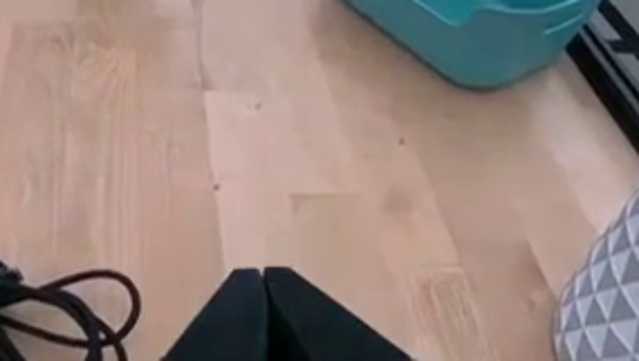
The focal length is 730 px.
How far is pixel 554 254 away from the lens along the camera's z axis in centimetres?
45.1

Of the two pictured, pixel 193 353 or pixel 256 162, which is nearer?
pixel 193 353

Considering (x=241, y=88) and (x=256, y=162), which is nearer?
(x=256, y=162)

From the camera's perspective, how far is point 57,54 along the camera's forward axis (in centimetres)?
49.0

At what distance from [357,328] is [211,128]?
39.4 cm

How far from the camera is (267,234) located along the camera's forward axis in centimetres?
41.6

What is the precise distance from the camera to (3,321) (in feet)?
1.093

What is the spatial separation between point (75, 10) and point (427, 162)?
0.283 metres

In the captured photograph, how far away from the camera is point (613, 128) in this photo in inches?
21.59

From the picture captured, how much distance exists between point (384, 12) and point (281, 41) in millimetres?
80

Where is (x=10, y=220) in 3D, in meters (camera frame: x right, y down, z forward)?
(-0.173, 0.023, 0.384)

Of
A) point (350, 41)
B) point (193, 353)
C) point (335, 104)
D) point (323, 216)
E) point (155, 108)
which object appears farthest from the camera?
point (350, 41)

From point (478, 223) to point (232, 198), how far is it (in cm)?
14.9

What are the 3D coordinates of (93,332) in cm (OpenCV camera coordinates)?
(-10.5, 7.1, 32.5)

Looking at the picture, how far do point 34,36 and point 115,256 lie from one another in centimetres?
21.0

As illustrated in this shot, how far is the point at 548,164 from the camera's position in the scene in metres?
0.507

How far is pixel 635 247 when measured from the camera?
340mm

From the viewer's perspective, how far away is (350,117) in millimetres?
505

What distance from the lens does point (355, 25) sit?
58.2 centimetres

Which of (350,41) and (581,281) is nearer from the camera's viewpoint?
(581,281)

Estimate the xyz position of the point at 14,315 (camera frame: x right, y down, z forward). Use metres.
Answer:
(-0.152, 0.068, 0.343)

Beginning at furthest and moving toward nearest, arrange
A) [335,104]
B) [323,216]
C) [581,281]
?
[335,104], [323,216], [581,281]

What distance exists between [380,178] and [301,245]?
0.261 feet
